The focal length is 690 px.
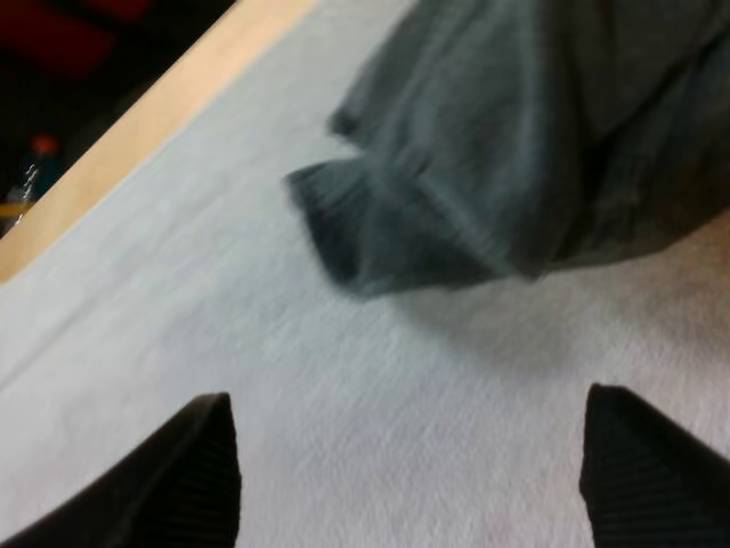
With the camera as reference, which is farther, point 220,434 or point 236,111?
point 236,111

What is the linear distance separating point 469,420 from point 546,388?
0.036 metres

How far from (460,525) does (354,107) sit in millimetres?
184

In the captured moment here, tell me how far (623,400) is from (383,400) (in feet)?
0.687

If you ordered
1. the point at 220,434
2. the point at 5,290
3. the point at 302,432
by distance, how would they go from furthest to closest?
the point at 5,290
the point at 302,432
the point at 220,434

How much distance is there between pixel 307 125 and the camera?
366 millimetres

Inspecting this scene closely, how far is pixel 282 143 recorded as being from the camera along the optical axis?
1.245 feet

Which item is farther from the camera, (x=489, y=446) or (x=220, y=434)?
(x=489, y=446)

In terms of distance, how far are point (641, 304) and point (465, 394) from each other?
3.08 inches

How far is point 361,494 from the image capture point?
310mm

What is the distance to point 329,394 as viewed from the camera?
0.328 m

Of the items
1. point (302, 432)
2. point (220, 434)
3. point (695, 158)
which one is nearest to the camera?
point (220, 434)

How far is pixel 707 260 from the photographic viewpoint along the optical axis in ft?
0.772

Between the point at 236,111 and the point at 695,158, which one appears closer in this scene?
the point at 695,158

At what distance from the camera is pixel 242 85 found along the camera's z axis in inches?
16.21

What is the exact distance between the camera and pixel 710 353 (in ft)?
0.756

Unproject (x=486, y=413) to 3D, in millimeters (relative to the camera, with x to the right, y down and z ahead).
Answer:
(45, 51, 277)

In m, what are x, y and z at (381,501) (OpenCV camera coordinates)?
(0.003, 0.095, 0.304)

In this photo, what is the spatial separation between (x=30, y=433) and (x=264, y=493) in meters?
0.285

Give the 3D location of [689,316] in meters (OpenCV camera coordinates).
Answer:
(0.106, 0.011, 0.235)

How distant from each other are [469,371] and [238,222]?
0.177 meters

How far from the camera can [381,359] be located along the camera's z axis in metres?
0.311

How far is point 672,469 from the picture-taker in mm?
86
